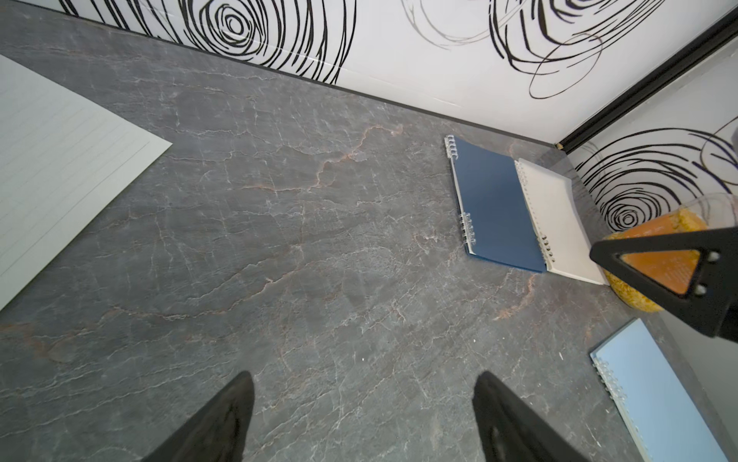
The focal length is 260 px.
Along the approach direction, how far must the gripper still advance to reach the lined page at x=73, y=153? 14.9 centimeters
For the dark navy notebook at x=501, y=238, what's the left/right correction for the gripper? 20.0 centimeters to the right
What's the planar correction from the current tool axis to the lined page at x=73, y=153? 23.4 centimeters to the left, 4.9 centimeters up
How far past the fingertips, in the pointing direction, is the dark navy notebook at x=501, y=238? 27.6 centimeters
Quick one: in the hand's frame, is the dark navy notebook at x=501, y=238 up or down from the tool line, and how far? 9.1 centimeters down
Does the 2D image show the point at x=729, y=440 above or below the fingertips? below
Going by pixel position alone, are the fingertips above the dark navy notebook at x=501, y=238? no
